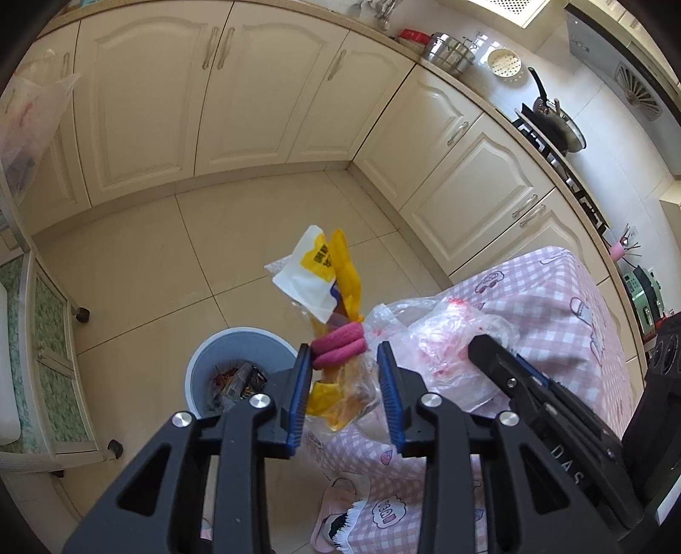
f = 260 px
Camera distance of the grey bin at (238, 362)? Answer in cm.
56.5 cm, roughly.
Estimate, in the real 3D scene, the distance from the grey bin at (238, 362) to the spot at pixel (155, 388). Answer in cm.
27.9 cm or so.
How far does the yellow wrapper at (336, 298) sit from the spot at pixel (370, 74)? Answer in cm.
Close to 112.0 cm.
